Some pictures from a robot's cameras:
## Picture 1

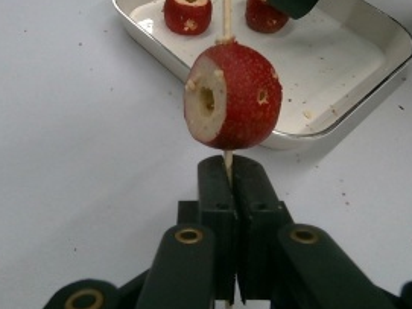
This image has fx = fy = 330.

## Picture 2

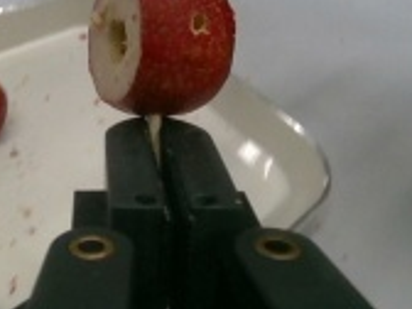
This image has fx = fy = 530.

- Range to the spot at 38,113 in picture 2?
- Roughly 210 millimetres from the viewpoint.
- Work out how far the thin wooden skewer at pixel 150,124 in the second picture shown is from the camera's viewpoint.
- I'd say 94 millimetres.
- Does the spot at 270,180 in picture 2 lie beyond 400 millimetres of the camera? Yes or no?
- No
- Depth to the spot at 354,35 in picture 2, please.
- Maybe 356 millimetres.
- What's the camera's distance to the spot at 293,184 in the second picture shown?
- Looks like 233 millimetres.
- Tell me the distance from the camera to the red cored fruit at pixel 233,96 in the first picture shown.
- It's 77 millimetres away.
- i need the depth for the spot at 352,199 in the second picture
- I'd say 248 millimetres.
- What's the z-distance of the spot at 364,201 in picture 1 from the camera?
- Roughly 158 millimetres from the viewpoint.
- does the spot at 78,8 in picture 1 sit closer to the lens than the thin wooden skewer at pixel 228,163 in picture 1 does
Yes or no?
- No
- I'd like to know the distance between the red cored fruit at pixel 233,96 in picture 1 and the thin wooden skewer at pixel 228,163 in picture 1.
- Just about 22 millimetres.
